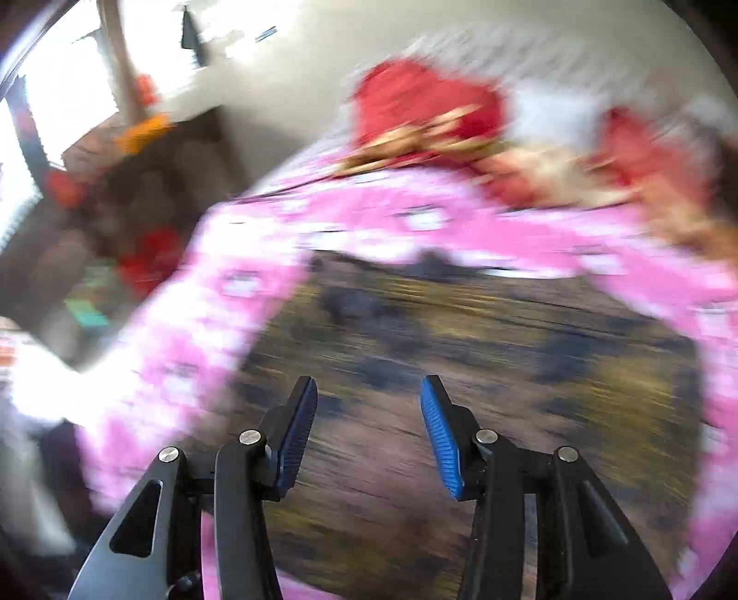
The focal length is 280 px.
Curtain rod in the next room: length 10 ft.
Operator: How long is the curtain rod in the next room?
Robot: 10 ft
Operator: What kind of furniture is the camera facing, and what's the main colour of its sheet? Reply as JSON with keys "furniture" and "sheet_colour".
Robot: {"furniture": "bed", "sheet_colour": "pink"}
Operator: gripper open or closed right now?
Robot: Open, nothing between the fingers
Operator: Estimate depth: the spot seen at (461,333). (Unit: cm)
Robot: About 21.4 cm.
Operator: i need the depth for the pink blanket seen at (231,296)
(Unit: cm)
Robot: Depth: 30.8 cm.
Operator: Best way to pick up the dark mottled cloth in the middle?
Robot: Pinch an edge or fold and lift slowly
